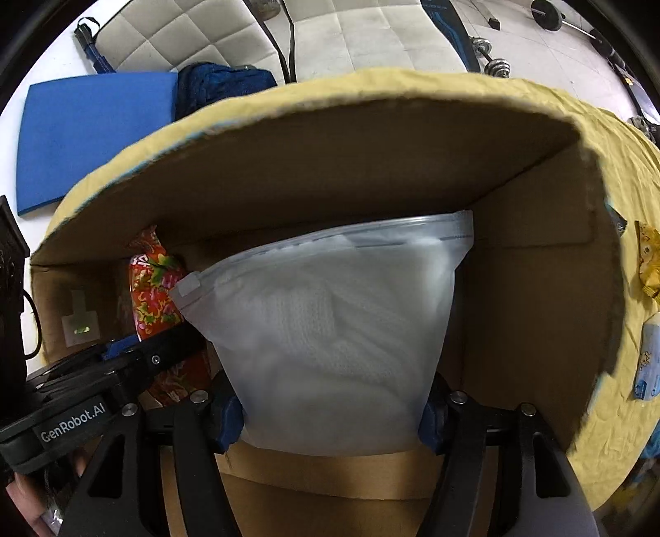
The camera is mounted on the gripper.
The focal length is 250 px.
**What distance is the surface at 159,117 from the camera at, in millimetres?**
403 millimetres.

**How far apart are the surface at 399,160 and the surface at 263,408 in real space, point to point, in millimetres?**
96 millimetres.

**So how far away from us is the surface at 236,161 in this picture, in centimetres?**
6.1 centimetres.

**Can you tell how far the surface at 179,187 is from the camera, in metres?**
0.071 metres.

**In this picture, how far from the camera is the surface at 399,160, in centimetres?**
6.6 centimetres.

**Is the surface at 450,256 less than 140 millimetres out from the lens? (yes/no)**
Yes.

